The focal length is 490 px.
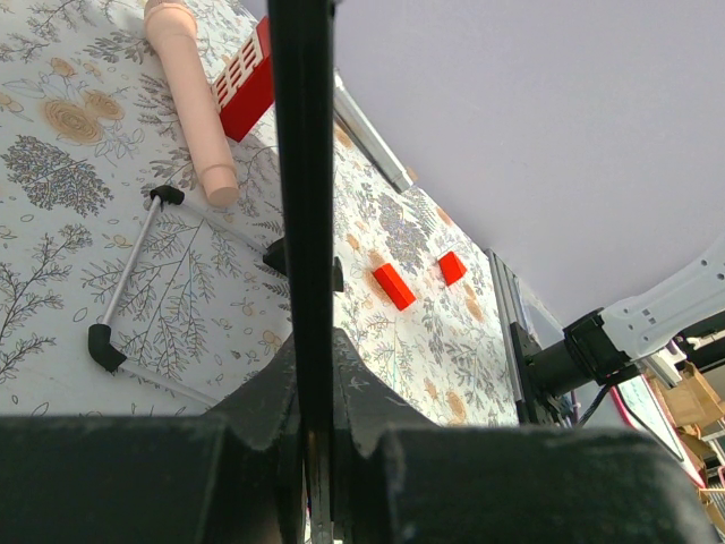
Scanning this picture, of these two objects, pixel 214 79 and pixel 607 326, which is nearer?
pixel 214 79

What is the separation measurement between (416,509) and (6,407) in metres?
0.23

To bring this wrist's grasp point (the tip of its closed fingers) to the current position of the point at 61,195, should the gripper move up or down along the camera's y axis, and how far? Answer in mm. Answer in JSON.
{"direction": "up", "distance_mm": 66}

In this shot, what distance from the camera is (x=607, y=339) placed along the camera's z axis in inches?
23.28

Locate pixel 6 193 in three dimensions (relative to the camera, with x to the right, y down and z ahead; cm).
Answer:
(-19.3, -4.3, 24.8)

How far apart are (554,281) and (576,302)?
0.07 meters

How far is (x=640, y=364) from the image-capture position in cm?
60.4

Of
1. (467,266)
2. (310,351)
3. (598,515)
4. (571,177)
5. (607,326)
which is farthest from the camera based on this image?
(571,177)

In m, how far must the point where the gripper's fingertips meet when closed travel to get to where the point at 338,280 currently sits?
0.30

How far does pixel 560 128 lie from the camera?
0.80 meters

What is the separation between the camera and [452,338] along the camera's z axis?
57.4cm

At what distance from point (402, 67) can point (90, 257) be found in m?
0.62

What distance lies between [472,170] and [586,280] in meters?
0.32

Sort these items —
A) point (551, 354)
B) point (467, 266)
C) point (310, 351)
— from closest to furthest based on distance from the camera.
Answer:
point (310, 351), point (551, 354), point (467, 266)

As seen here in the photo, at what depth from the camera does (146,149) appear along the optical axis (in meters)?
0.36

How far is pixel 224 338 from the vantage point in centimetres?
30.8

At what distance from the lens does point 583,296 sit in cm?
97.4

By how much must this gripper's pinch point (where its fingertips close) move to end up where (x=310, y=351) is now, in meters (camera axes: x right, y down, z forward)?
(0.006, -0.008, -0.076)

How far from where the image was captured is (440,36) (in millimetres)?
738

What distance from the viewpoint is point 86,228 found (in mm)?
276

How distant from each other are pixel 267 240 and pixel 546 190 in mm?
609

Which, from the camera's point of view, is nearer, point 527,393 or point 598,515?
point 598,515

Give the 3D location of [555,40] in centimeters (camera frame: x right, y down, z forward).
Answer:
(27.9, -33.7, 73.1)

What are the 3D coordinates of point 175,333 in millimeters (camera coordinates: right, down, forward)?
(-111, 37, 280)

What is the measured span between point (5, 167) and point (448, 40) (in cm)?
64.9

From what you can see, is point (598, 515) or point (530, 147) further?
point (530, 147)

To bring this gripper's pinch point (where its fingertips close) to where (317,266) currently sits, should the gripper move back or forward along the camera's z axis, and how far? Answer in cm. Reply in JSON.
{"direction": "back", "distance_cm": 8.5}
